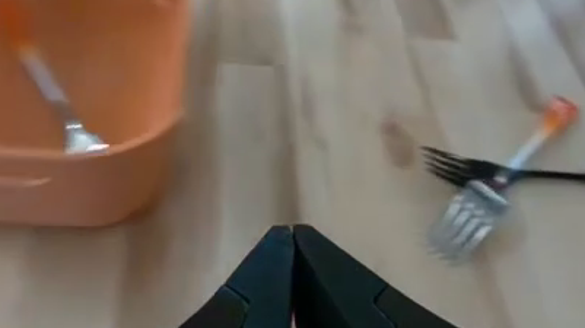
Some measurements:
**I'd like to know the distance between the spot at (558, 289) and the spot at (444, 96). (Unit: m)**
approx. 0.132 metres

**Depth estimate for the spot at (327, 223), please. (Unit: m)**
approx. 0.246 metres

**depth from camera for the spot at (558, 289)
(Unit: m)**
approx. 0.253 metres

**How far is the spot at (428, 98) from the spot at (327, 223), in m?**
approx. 0.122 metres

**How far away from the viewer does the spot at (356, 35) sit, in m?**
approx. 0.336 metres

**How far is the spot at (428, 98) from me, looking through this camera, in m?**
approx. 0.314 metres

